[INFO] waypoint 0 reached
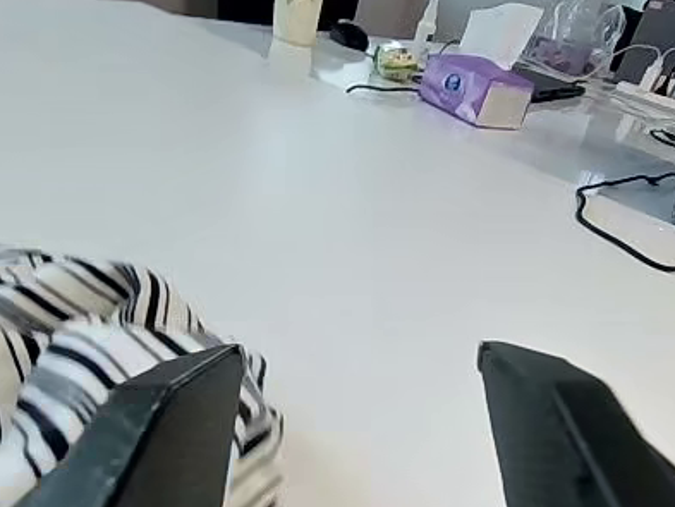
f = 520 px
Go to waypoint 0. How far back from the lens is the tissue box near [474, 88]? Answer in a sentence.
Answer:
The range from the camera to the tissue box near [474, 88] is 69.3cm.
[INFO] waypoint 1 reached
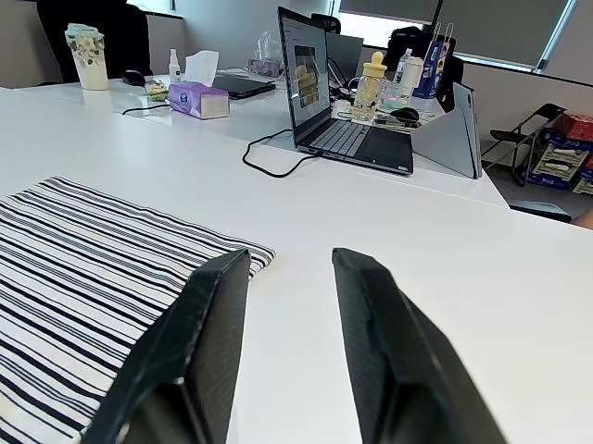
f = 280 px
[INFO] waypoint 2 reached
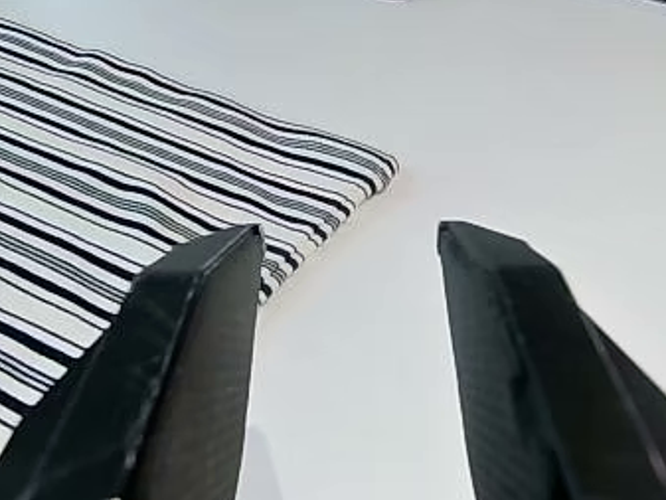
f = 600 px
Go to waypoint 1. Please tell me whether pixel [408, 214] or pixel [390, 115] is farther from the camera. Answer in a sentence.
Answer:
Depth comparison of pixel [408, 214] and pixel [390, 115]: the farther is pixel [390, 115].
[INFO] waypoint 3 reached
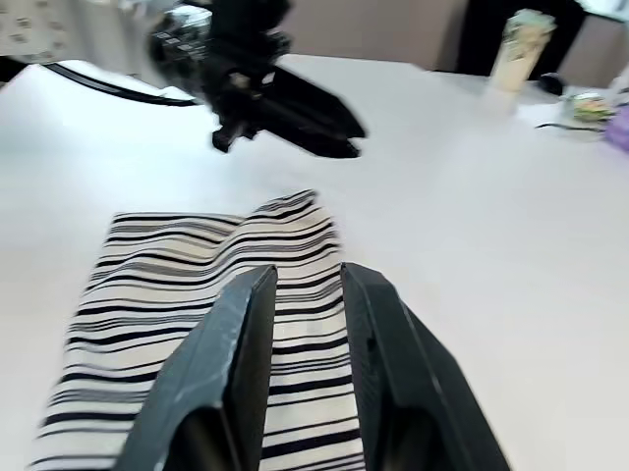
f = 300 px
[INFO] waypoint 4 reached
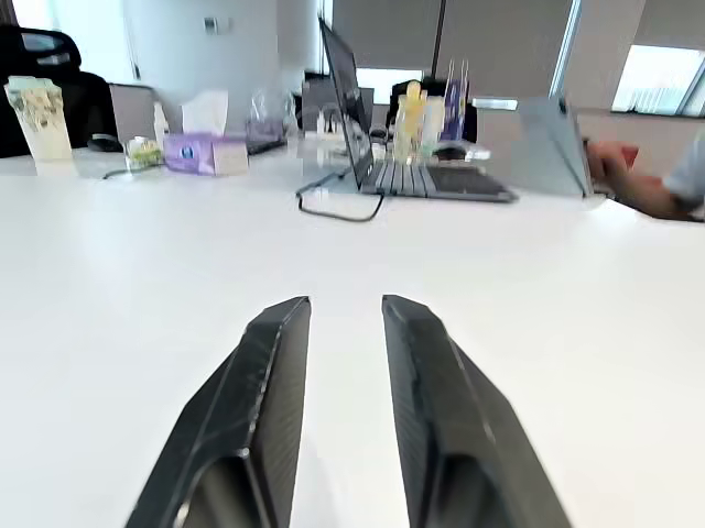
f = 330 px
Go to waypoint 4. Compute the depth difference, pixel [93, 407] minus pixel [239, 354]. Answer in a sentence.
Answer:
Along the depth axis, pixel [93, 407] lies beyond pixel [239, 354] by 9.8cm.
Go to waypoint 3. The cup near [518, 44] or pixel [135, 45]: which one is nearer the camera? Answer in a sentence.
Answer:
Between the cup near [518, 44] and pixel [135, 45], the one that comes first in depth is pixel [135, 45].
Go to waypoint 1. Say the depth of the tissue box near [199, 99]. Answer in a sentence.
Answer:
The z-distance from the camera to the tissue box near [199, 99] is 66.5cm.
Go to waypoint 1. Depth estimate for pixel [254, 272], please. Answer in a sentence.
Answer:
Pixel [254, 272] appears at a camera distance of 27.7cm.
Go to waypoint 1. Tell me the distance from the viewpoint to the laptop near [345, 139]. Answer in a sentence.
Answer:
In camera coordinates, the laptop near [345, 139] has a depth of 63.7cm.
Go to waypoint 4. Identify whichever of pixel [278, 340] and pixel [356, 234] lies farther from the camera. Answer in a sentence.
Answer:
Between pixel [278, 340] and pixel [356, 234], the one lying at greater depth is pixel [356, 234].
